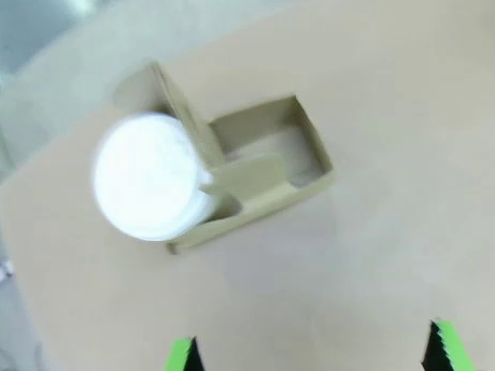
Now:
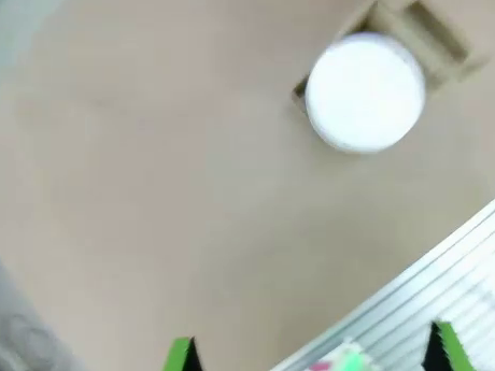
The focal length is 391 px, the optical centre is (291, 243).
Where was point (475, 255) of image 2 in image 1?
out of view
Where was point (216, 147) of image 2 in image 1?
[339, 268]
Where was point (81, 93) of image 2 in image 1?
hidden
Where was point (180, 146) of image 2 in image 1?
[297, 256]
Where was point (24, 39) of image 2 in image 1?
[89, 72]
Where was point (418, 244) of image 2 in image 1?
out of view
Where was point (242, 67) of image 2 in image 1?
[387, 187]
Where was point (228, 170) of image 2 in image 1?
[346, 296]
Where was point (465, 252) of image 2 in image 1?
out of view
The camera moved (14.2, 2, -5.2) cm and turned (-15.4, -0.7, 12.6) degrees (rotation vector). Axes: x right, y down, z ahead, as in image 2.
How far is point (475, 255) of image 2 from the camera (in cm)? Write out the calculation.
Match in image 1: out of view, so can't triangulate
Estimated depth ≈ 63.5 cm
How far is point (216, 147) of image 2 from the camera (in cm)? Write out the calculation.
Match in image 1: (339, 268)
Lens distortion: small
Without the rotation = (339, 268) rotated by (15.4, 0.7, -12.6) degrees = (338, 150)
Shift in x = 338 - 216 = 122 px
Pixels from centre = 338 - 291 = 47 px
Depth = (focal length × move right - pixels from centre × move ahead) / shift = (391 × 14.2 - 47 × (-5.2)) / 122 = (5552.2 - (-244.4)) / 122 = 5796.6 / 122 = 47.5 cm
